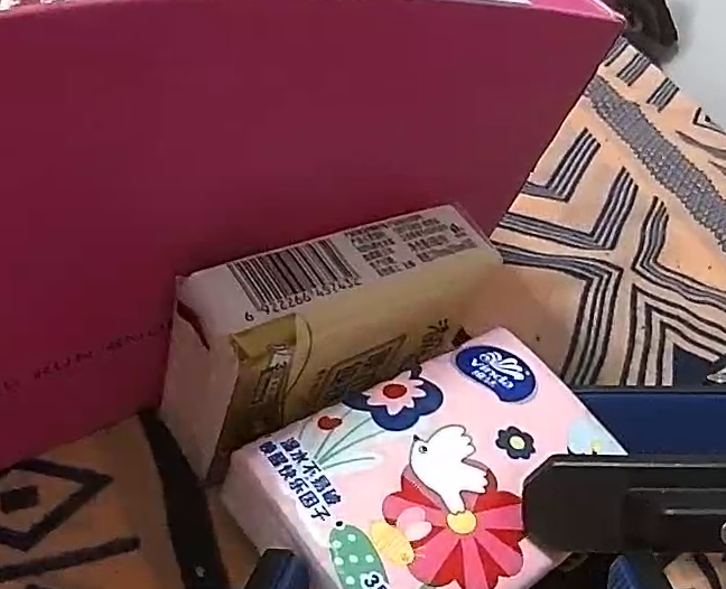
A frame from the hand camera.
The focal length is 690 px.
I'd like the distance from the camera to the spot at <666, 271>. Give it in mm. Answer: It's roughly 286 millimeters from the lens.
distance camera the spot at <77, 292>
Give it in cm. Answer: Estimated at 11.8 centimeters.
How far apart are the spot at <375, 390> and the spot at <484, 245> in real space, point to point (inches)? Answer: 1.8 inches or so.
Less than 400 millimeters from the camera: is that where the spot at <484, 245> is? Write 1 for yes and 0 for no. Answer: 1
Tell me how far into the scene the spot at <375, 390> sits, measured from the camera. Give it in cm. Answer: Close to 14.0 centimeters.
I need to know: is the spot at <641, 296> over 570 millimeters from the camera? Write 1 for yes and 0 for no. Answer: 0
